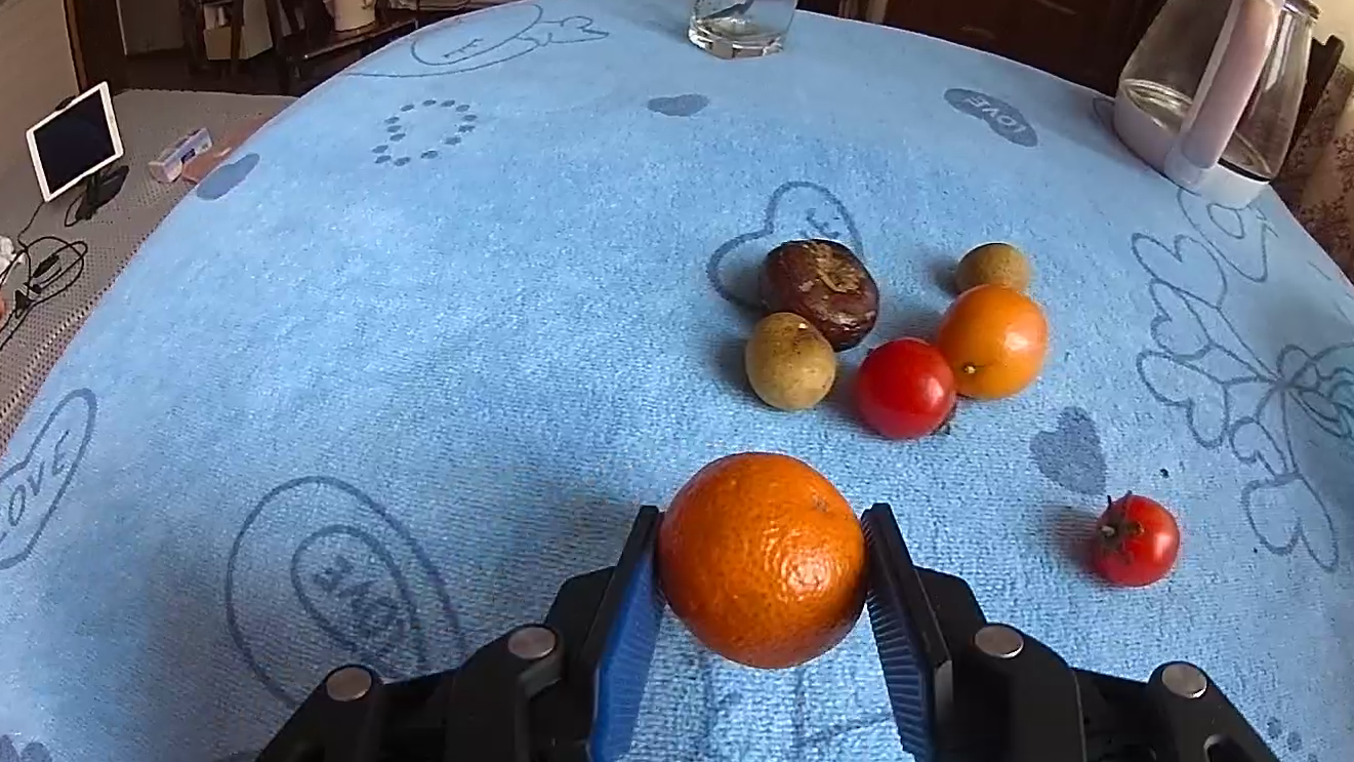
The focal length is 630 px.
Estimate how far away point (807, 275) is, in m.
0.197
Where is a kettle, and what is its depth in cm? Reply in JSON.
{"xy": [352, 1], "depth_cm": 128.7}
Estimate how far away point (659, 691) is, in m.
0.123
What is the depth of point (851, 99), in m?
0.350
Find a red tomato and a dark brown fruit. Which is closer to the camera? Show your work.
Red tomato: pixel (904, 381), depth ≈ 17.4 cm
Dark brown fruit: pixel (813, 279), depth ≈ 19.7 cm
Comparison: 17.4 < 19.7
Closer to the camera: red tomato
